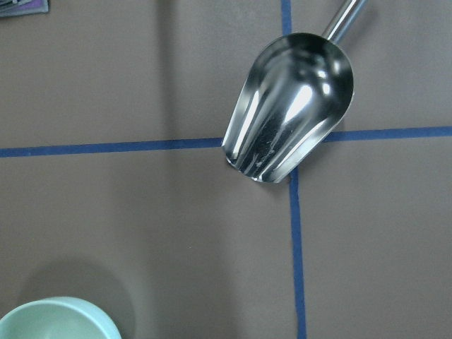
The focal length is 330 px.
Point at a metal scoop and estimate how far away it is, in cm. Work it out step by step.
Pixel: (297, 93)
Edges: (252, 65), (347, 106)
Size in the image = √((347 - 252)² + (106 - 65)²) = 103 px
Physical size ≈ 9.6 cm
Depth = focal length · physical size / size in the image = 330 · 9.6 / 103 = 30.8 cm
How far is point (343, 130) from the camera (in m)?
0.336
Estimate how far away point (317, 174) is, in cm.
33.8
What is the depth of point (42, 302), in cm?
30.4
